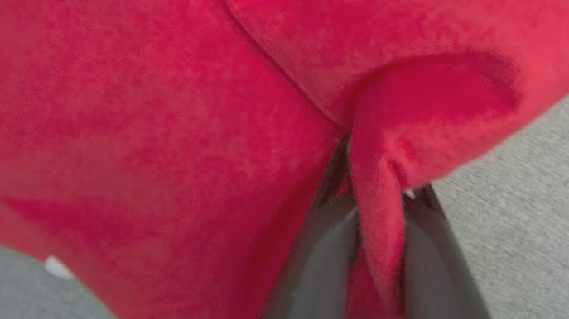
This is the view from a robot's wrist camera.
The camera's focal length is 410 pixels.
Query: Are the camera and the garment at (161, 59) more than 90 millimetres apart? Write 1 for yes and 0 for no.
Result: 1
Query: Based on this photo, what's the distance between the spot at (108, 109) and the spot at (122, 195)?
Result: 27 millimetres.
Query: What's the range from the camera to the spot at (484, 263)?
Result: 160 millimetres.
Query: How far apart are the garment at (161, 59) and the spot at (484, 263) in real space, point to point?
Result: 142 millimetres.
